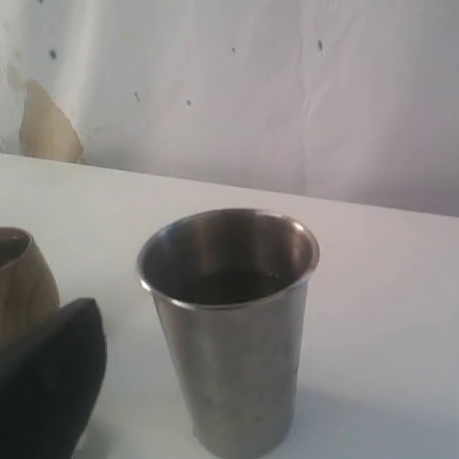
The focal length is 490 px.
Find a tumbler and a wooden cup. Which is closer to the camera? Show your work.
Tumbler: at (230, 332), depth ≈ 21.6 cm
Wooden cup: at (2, 286), depth ≈ 33.5 cm
Comparison: 21.6 < 33.5
Closer to the camera: tumbler
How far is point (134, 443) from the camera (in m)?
0.291
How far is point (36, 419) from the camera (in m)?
0.090
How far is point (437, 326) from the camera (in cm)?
37.3
